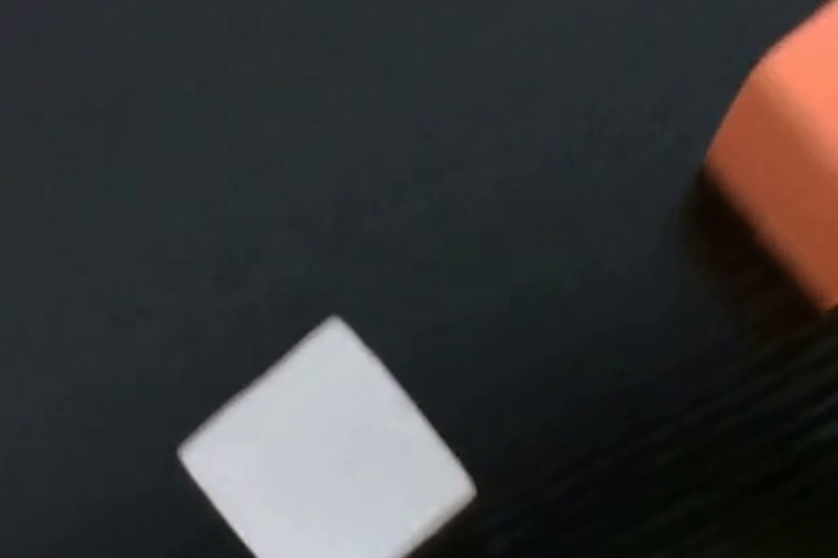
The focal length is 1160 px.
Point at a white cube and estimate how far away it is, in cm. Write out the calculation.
Location: (326, 470)
Opposite edges: (243, 539), (411, 402)
Size in pixels = √((411 - 243)² + (539 - 402)²) = 217 px
Physical size ≈ 4.2 cm
Depth = focal length × physical size / size in pixels = 1160 × 4.2 / 217 = 22.5 cm
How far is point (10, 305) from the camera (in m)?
0.239
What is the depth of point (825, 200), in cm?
21.5
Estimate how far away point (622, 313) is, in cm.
24.0
